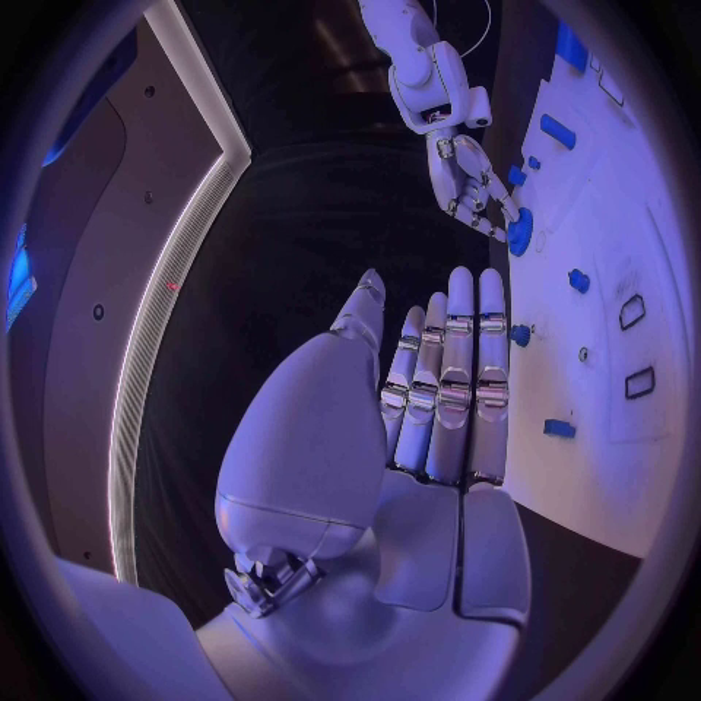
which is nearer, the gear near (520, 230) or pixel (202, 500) gear near (520, 230)
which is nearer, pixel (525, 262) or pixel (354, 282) pixel (525, 262)
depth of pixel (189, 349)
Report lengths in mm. 747
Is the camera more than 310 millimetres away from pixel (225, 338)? yes
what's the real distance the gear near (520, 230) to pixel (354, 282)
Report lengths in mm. 504
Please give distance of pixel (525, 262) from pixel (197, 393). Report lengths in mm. 1062
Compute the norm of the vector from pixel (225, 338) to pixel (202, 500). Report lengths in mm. 559
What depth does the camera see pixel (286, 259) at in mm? 722
